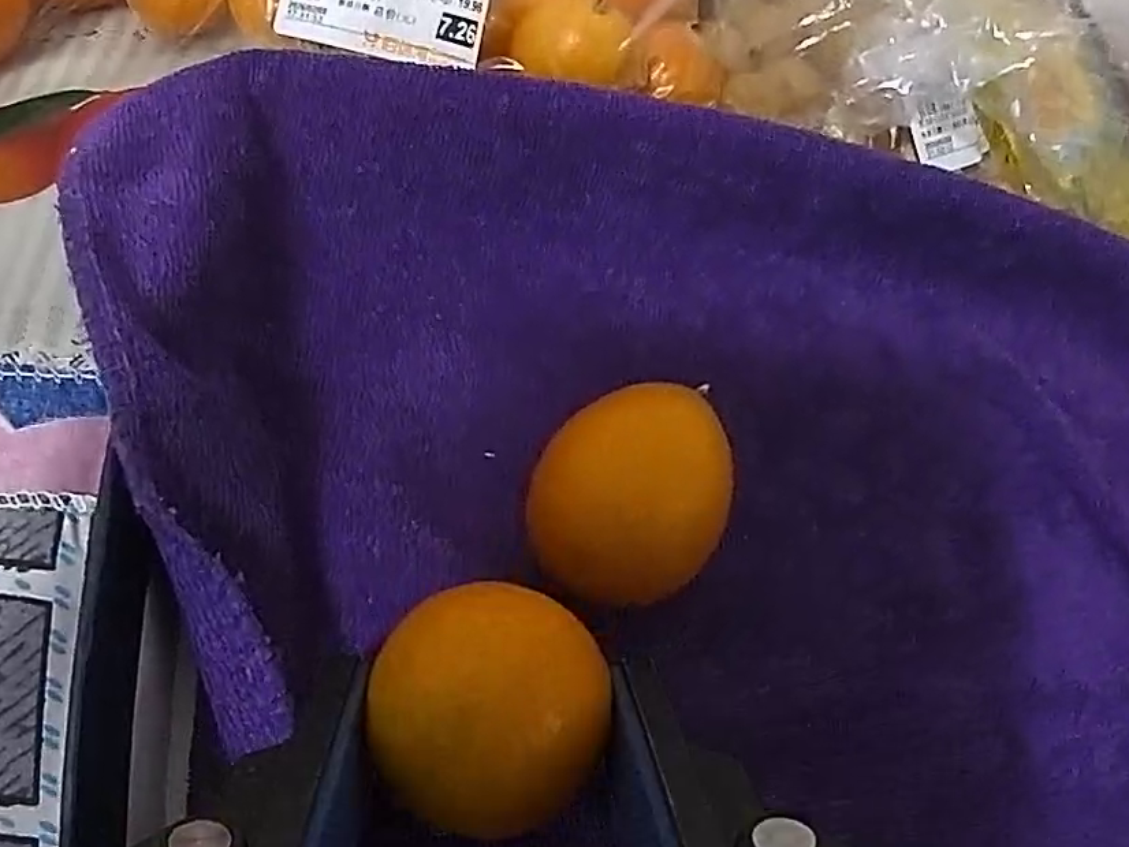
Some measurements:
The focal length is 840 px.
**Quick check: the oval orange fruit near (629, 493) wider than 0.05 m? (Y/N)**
N.

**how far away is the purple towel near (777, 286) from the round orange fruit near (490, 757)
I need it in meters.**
0.131

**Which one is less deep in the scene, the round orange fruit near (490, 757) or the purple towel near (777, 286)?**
round orange fruit

